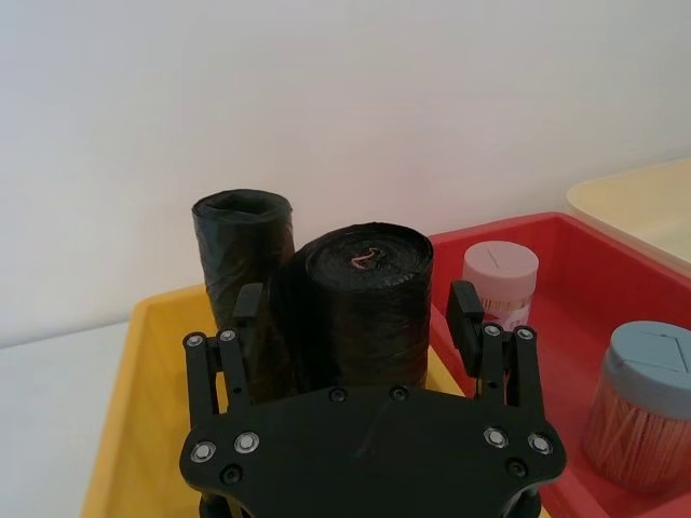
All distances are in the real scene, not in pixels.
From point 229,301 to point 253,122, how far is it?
7.92 inches

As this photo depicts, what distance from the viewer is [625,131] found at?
1.610ft

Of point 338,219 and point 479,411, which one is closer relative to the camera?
point 479,411

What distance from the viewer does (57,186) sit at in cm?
36.2

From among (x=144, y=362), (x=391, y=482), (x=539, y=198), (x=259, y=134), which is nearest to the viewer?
(x=391, y=482)

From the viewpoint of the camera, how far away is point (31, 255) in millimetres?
386

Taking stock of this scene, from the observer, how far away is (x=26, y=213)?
1.203ft

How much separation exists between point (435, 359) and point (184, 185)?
27.1 cm

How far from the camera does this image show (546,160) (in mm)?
473

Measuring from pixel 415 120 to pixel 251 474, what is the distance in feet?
1.174

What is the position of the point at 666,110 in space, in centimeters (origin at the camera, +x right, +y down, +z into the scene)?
(37.4, -17.4, 48.9)

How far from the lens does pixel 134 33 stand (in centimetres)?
32.0

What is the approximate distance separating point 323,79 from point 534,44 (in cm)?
21.0

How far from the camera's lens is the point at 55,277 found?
1.320ft

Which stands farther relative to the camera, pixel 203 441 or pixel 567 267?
pixel 567 267

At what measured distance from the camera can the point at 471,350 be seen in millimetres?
151

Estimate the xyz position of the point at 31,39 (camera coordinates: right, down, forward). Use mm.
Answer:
(-228, -162, 307)

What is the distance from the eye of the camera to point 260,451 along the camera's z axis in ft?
0.346

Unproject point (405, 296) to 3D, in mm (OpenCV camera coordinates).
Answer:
(21, 12, 148)

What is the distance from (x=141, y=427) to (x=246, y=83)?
0.887ft

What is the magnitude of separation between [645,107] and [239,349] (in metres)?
0.544

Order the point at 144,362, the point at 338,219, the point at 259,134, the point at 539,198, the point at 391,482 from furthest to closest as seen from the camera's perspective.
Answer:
the point at 539,198 > the point at 338,219 > the point at 259,134 > the point at 144,362 > the point at 391,482

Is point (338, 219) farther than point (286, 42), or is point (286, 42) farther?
point (338, 219)
